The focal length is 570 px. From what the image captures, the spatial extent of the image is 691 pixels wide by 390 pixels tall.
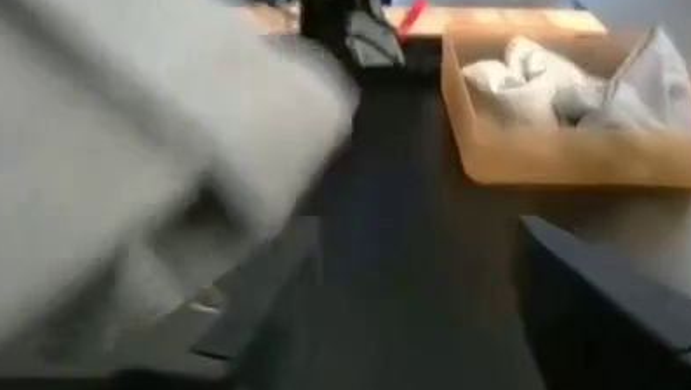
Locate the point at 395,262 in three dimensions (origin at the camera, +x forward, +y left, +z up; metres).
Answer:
(0.430, -0.039, -0.049)

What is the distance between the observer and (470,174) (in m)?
0.500

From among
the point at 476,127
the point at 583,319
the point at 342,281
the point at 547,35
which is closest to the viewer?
the point at 583,319

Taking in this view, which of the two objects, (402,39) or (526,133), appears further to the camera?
(402,39)

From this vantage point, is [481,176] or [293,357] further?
[481,176]

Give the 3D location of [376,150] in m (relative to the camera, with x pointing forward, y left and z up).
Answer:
(0.526, -0.030, 0.042)

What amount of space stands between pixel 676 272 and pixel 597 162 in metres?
0.110

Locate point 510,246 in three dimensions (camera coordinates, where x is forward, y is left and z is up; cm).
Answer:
(44.9, -13.2, -4.0)

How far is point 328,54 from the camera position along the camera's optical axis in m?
0.596

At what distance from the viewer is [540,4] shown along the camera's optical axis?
9.240 ft

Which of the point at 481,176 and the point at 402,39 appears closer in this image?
the point at 481,176

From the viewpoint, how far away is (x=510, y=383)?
1.192ft

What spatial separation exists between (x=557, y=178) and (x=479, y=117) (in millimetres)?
89

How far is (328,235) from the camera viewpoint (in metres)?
0.445

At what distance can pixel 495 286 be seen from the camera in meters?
0.419

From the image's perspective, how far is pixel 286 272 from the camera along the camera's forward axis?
0.265 ft

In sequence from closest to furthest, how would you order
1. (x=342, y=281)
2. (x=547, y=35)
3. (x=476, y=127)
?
(x=342, y=281) < (x=476, y=127) < (x=547, y=35)

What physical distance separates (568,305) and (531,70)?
495 mm

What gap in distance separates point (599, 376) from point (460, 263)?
363mm

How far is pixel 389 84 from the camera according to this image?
0.613 m

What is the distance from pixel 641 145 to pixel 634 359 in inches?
18.41

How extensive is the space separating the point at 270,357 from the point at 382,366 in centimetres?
31.1

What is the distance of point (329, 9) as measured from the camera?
0.568 metres
